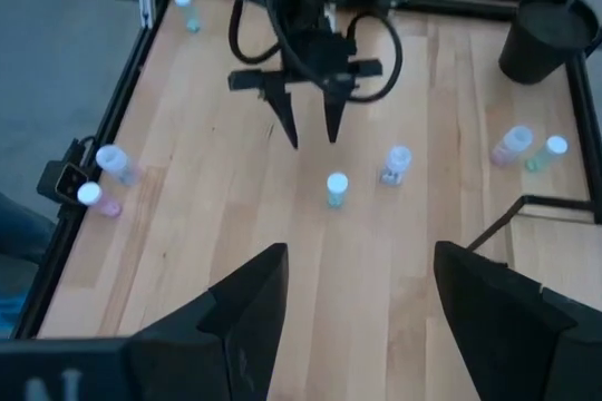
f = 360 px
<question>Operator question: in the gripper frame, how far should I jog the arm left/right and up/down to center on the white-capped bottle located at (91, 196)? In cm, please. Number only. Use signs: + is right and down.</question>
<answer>-30.0, 9.7</answer>
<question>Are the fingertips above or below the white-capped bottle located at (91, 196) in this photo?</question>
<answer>below</answer>
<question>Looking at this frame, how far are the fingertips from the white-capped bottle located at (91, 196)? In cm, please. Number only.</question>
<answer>44.6</answer>
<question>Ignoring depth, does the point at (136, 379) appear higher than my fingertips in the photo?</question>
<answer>no</answer>
